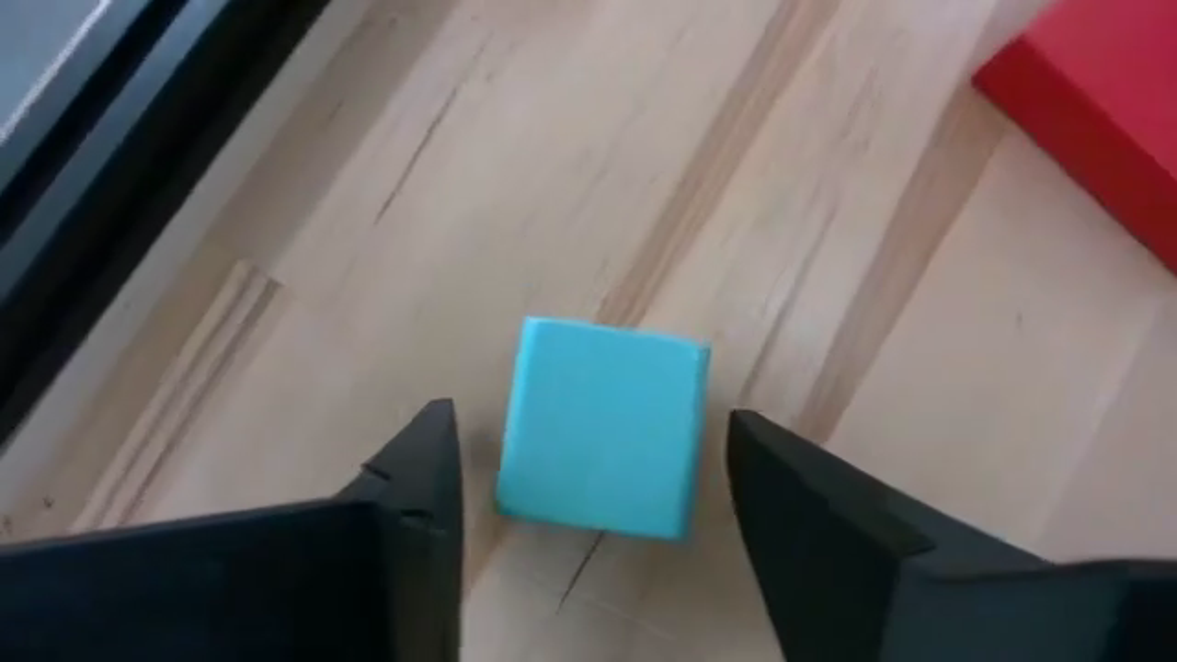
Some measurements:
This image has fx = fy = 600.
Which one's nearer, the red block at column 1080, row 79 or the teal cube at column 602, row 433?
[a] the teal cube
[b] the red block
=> a
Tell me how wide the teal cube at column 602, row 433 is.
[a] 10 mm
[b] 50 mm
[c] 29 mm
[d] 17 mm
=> c
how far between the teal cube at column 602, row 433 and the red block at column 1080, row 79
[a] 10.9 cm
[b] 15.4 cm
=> a
